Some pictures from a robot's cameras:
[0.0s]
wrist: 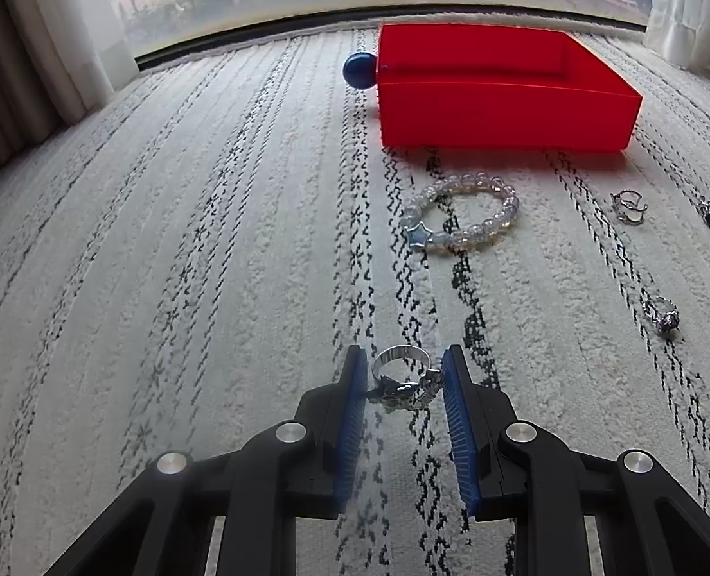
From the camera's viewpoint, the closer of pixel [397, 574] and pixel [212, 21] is pixel [397, 574].
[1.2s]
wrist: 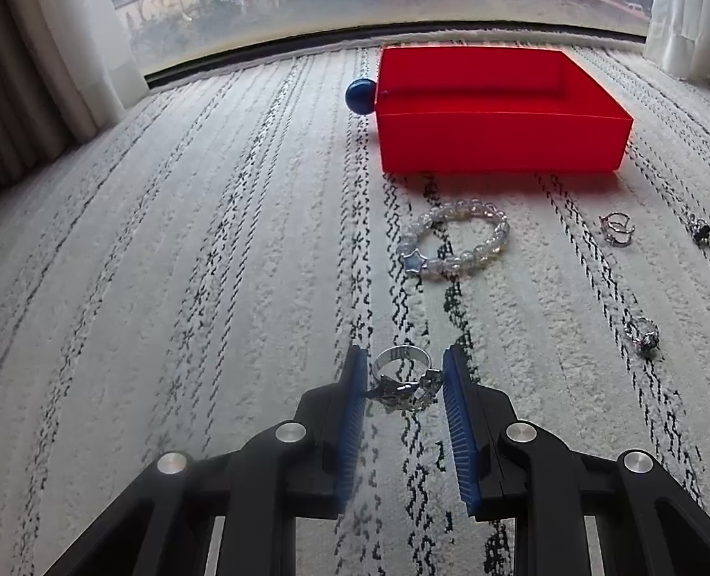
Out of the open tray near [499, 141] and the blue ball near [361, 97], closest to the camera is the open tray.
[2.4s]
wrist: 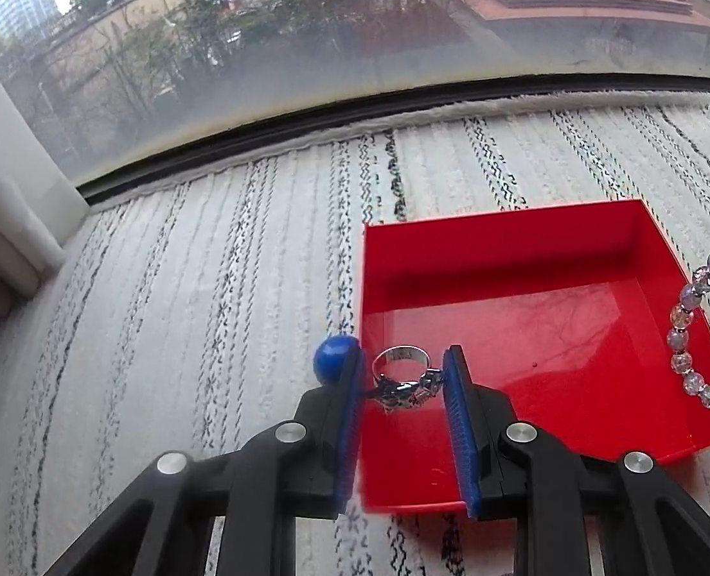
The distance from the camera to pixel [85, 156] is 18.5 inches.
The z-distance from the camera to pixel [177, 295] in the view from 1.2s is 9.8 inches.
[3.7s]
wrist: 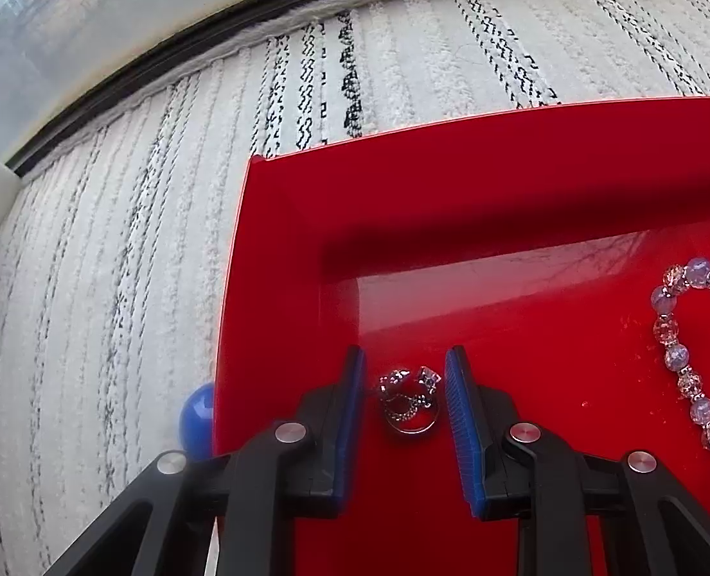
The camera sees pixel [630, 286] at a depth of 4.9 inches.
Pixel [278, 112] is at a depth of 9.0 inches.
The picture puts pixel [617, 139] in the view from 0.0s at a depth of 9.4 inches.
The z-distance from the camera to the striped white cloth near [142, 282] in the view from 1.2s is 10.3 inches.
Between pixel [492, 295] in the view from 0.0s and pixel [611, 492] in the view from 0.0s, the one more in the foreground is pixel [611, 492] in the view from 0.0s.
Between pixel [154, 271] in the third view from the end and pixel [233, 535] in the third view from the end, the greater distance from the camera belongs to pixel [154, 271] in the third view from the end.
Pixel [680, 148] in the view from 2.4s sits 12.4 inches from the camera.
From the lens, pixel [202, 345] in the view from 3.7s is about 7.0 inches away.
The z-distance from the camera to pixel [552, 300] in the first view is 7.0 inches.
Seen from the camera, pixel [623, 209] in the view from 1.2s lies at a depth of 9.4 inches.
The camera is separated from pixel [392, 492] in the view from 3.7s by 5.0 inches.
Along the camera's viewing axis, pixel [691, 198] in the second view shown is 9.3 inches out.
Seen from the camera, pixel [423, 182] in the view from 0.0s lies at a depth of 9.7 inches.
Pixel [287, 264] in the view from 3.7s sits 5.5 inches from the camera.
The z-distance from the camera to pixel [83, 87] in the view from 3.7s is 12.6 inches.
